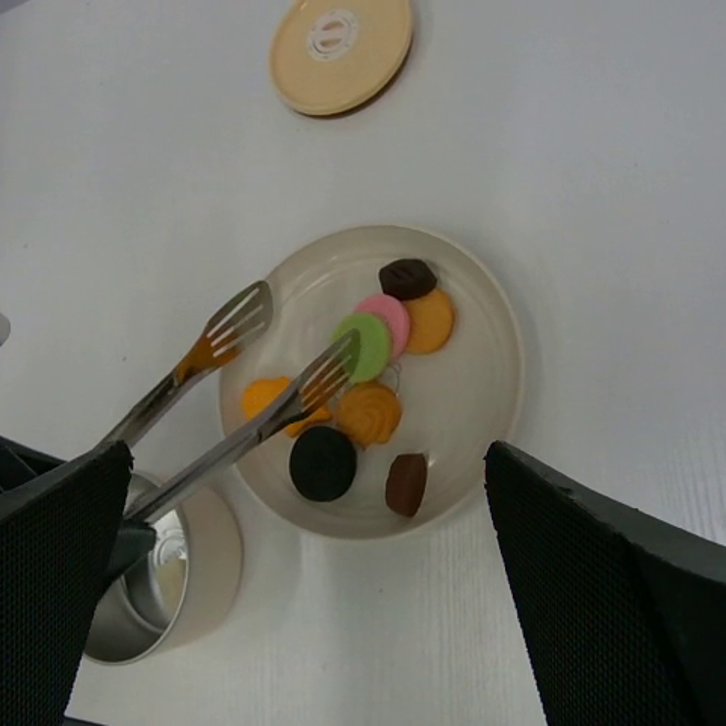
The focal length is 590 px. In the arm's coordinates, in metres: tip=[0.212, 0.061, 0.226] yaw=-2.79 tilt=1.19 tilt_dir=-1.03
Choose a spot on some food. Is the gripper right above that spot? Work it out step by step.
Food: at (369, 409)
Going straight down, the gripper lands at: (463, 494)
Gap right in the picture ~ -0.055 m
Gap up in the picture ~ 0.052 m
Picture right, in the arm's axes = (cos(yaw), sin(yaw)) = (cos(-2.79), sin(-2.79)) = (-0.939, -0.344)
Picture up, in the arm's axes = (-sin(yaw), cos(yaw)) = (0.344, -0.939)
Move = gap right * picture right + gap up * picture up = -0.055 * (-0.939, -0.344) + 0.052 * (0.344, -0.939) = (0.070, -0.030) m
New position = tip + move = (0.212, 0.061) + (0.070, -0.030) = (0.282, 0.031) m
Distance to move = sqrt(0.070**2 + (-0.030)**2) = 0.076 m
Lined up (within 0.02 m)? 0.076 >= 0.02, so no
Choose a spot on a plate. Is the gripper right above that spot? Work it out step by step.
Plate: at (460, 394)
Going straight down, the gripper lands at: (463, 494)
Gap right in the picture ~ -0.002 m
Gap up in the picture ~ 0.059 m
Picture right, in the arm's axes = (cos(yaw), sin(yaw)) = (cos(-2.79), sin(-2.79)) = (-0.939, -0.344)
Picture up, in the arm's axes = (-sin(yaw), cos(yaw)) = (0.344, -0.939)
Move = gap right * picture right + gap up * picture up = -0.002 * (-0.939, -0.344) + 0.059 * (0.344, -0.939) = (0.022, -0.055) m
New position = tip + move = (0.212, 0.061) + (0.022, -0.055) = (0.234, 0.006) m
Distance to move = sqrt(0.022**2 + (-0.055)**2) = 0.059 m
Lined up (within 0.02 m)? 0.059 >= 0.02, so no
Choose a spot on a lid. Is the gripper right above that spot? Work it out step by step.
Lid: at (339, 52)
Going straight down, the gripper lands at: (463, 494)
Gap right in the picture ~ -0.072 m
Gap up in the picture ~ 0.328 m
Picture right, in the arm's axes = (cos(yaw), sin(yaw)) = (cos(-2.79), sin(-2.79)) = (-0.939, -0.344)
Picture up, in the arm's axes = (-sin(yaw), cos(yaw)) = (0.344, -0.939)
Move = gap right * picture right + gap up * picture up = -0.072 * (-0.939, -0.344) + 0.328 * (0.344, -0.939) = (0.180, -0.283) m
New position = tip + move = (0.212, 0.061) + (0.180, -0.283) = (0.392, -0.222) m
Distance to move = sqrt(0.180**2 + (-0.283)**2) = 0.335 m
Lined up (within 0.02 m)? 0.335 >= 0.02, so no
